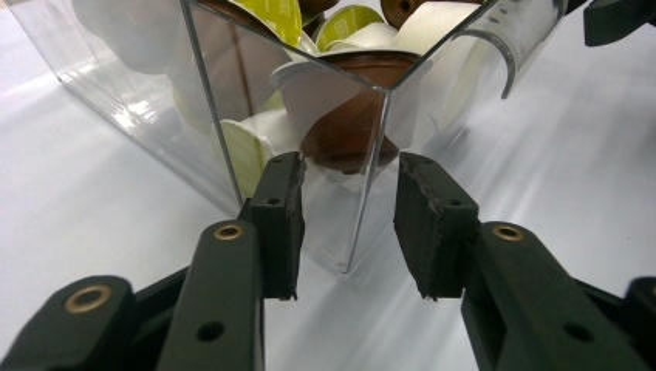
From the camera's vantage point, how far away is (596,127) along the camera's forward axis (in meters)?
0.227

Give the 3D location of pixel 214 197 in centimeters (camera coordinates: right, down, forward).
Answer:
(-6.0, 0.6, 17.7)

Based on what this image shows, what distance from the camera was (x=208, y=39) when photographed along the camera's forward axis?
0.092 metres

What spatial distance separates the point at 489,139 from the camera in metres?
0.215

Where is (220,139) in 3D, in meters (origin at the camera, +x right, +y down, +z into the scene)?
(-0.042, -0.018, 0.130)

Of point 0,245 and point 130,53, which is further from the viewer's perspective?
point 0,245

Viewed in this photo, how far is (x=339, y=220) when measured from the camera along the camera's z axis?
11.5 centimetres

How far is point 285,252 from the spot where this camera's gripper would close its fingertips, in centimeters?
4.1

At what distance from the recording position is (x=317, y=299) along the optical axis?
0.147 metres

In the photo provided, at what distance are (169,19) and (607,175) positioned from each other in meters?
0.240

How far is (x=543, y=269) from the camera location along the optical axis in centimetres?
6.1

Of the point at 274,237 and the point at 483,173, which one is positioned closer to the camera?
the point at 274,237

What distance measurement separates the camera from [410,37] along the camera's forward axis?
0.130m

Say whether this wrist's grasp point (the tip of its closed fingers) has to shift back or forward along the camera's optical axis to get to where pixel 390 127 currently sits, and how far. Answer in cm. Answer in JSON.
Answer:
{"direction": "back", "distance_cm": 2.9}

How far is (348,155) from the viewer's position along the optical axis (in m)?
0.089

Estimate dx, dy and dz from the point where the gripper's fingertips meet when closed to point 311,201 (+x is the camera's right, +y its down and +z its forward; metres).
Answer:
(-0.016, 0.004, 0.008)

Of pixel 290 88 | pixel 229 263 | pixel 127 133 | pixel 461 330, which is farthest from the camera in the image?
pixel 127 133

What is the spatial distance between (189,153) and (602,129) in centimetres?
26.3

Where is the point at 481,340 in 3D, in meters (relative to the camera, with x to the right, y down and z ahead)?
(0.031, 0.032, 0.068)

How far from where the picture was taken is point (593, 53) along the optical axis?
0.286 meters

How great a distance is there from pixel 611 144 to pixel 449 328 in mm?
176

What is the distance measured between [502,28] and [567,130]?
147 millimetres

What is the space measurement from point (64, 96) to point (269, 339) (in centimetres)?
21.9

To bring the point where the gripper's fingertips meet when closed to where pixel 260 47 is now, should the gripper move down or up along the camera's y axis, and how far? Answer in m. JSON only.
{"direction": "up", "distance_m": 0.037}

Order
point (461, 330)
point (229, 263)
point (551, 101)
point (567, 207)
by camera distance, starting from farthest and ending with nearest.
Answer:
1. point (551, 101)
2. point (567, 207)
3. point (461, 330)
4. point (229, 263)

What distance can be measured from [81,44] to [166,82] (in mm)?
80

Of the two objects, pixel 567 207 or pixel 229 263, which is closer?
pixel 229 263
